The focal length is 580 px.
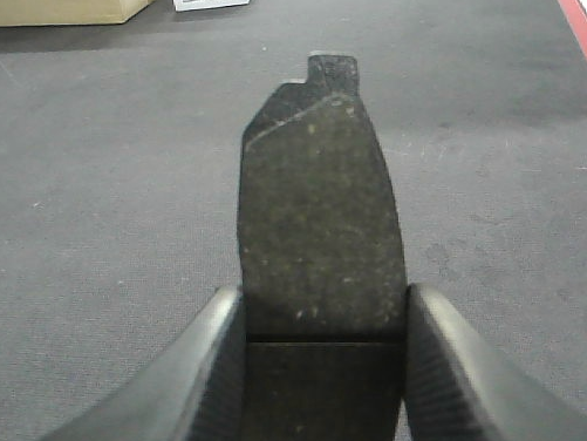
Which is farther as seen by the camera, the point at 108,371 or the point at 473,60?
the point at 473,60

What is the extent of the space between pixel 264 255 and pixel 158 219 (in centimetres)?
48.3

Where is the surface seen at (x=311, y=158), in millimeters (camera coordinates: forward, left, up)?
(117, -4, 13)

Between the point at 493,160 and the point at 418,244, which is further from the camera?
the point at 493,160

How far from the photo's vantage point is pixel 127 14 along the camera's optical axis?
1.071 meters

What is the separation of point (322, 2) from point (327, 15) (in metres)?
0.071

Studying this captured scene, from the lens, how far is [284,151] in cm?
11.8

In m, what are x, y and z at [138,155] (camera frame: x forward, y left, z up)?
(0.692, 0.182, 0.077)

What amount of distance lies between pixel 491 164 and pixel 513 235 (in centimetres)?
10.9

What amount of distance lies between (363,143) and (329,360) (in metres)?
0.046

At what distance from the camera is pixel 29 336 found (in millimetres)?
491

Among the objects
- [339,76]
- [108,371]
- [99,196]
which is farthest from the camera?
[99,196]

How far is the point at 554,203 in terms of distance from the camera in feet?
1.696

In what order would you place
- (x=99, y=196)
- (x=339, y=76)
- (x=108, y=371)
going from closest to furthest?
(x=339, y=76)
(x=108, y=371)
(x=99, y=196)

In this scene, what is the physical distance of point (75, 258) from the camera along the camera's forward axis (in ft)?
1.830

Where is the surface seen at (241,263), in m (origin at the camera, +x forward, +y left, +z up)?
(0.121, 0.011, -0.009)

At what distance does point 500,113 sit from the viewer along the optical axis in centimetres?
65.3

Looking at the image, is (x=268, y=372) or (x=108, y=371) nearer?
(x=268, y=372)

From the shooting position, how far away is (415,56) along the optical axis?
0.801m

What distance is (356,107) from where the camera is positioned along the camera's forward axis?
0.116 metres

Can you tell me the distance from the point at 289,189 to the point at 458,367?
0.049 meters

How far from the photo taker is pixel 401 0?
38.94 inches

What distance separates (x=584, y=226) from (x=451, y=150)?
0.544 feet
